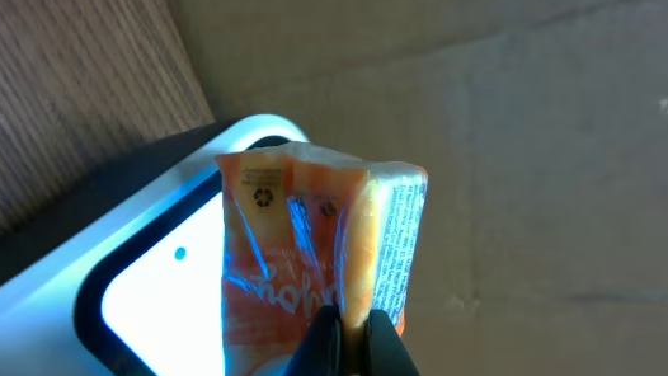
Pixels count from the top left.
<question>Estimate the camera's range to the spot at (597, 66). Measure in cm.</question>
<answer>16.2</answer>
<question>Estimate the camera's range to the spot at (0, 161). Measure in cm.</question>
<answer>14.7</answer>
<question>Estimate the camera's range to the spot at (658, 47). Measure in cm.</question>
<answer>15.1</answer>
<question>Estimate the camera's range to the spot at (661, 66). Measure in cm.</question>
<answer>15.3</answer>
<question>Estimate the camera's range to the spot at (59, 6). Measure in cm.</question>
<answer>17.0</answer>
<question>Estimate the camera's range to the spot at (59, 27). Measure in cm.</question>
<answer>16.9</answer>
